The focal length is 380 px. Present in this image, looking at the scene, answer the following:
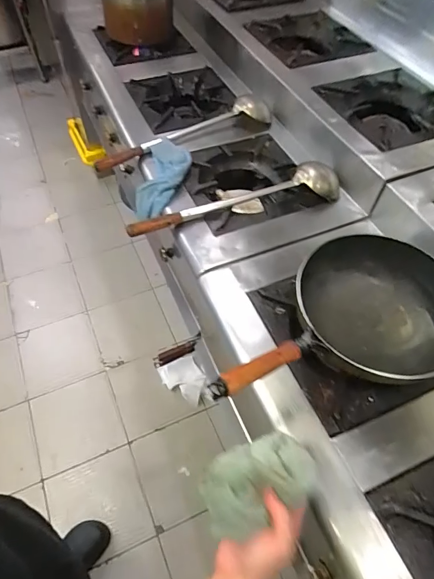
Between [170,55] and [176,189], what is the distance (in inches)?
27.56

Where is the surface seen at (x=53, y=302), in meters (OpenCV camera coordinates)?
(-0.732, 0.057, 1.656)

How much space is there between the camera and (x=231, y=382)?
462mm

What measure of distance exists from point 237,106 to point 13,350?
1.244m

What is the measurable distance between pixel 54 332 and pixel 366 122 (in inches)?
53.46

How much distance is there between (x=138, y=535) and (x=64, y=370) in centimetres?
65.4

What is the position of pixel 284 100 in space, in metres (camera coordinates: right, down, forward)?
(0.195, -0.549, 1.120)

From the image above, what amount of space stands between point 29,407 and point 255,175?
1149mm

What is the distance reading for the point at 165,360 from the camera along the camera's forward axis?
1.391 m

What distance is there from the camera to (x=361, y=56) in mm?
1124

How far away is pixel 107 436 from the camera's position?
1330 mm

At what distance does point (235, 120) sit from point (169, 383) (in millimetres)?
924

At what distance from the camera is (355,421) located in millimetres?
611

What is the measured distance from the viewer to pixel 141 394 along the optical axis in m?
1.415

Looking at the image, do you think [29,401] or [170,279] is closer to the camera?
[170,279]

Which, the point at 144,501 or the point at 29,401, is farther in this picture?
the point at 29,401

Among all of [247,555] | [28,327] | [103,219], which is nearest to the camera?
[247,555]

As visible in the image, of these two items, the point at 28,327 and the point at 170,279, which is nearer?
the point at 170,279

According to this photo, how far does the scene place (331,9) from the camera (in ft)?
4.184

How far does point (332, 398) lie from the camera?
2.060 ft

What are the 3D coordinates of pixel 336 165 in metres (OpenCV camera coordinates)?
(0.315, -0.326, 1.016)

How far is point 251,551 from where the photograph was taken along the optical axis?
1.297 ft

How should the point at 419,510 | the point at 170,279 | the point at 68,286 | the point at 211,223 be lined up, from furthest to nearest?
the point at 68,286 > the point at 170,279 > the point at 211,223 > the point at 419,510
